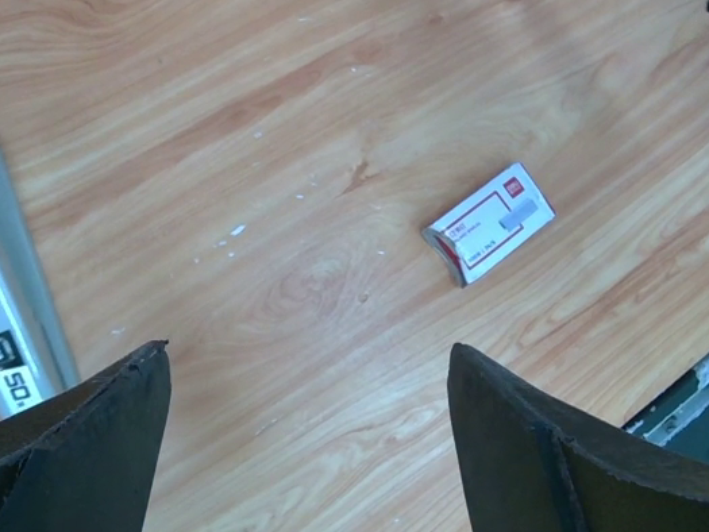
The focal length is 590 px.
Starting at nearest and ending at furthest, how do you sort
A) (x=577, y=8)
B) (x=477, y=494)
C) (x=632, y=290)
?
(x=477, y=494) → (x=632, y=290) → (x=577, y=8)

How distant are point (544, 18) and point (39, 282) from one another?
1.094ft

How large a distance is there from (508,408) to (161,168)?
0.245m

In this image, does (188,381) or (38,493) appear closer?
(38,493)

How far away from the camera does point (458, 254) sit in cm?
32.3

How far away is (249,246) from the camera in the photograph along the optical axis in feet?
0.999

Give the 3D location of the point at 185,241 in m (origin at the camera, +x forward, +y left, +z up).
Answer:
(0.296, 0.088, 0.013)

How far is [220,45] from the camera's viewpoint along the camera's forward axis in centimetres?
31.9

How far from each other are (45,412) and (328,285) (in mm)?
225

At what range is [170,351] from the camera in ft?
0.936

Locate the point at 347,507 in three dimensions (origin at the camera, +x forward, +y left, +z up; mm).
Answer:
(296, 4, -124)

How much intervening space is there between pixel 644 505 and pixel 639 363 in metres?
0.325

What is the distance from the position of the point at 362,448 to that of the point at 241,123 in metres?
0.185

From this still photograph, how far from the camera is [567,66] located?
377mm

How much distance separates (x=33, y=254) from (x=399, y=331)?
190 mm

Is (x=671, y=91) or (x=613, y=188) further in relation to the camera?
(x=671, y=91)

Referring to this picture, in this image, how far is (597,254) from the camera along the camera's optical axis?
0.360 m

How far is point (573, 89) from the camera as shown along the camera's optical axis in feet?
1.230

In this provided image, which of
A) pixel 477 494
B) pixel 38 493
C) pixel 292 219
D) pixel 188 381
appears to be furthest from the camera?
pixel 292 219

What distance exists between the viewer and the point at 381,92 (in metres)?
0.340

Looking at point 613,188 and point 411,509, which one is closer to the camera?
point 411,509

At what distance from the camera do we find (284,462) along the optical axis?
291 millimetres

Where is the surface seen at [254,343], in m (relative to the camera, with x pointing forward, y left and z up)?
(0.297, 0.052, -0.040)
